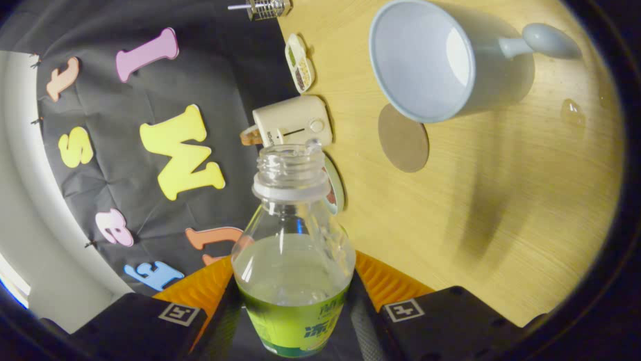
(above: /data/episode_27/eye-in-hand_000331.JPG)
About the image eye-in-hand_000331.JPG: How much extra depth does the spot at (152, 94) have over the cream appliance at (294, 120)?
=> 5.0in
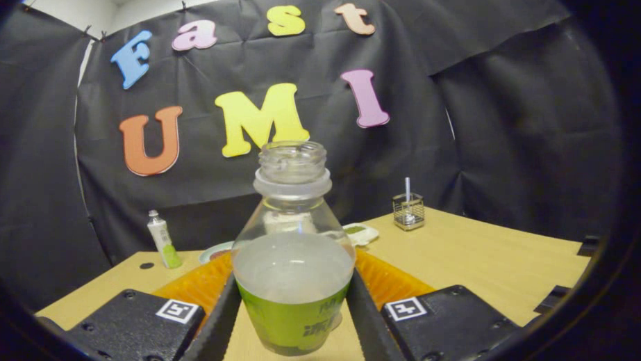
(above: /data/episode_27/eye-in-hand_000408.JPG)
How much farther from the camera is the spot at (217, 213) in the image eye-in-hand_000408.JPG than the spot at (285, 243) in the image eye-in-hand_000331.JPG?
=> 27.3in
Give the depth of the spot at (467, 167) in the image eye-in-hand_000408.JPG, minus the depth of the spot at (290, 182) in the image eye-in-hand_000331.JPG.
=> 33.5in
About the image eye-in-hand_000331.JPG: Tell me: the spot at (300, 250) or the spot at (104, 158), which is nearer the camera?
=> the spot at (300, 250)
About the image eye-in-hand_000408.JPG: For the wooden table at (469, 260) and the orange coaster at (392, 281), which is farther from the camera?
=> the wooden table
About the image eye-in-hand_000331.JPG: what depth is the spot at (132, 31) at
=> 17.0in
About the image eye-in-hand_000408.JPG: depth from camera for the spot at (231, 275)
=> 4.1in
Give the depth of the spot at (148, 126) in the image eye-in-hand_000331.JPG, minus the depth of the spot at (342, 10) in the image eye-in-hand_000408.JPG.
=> -10.8in
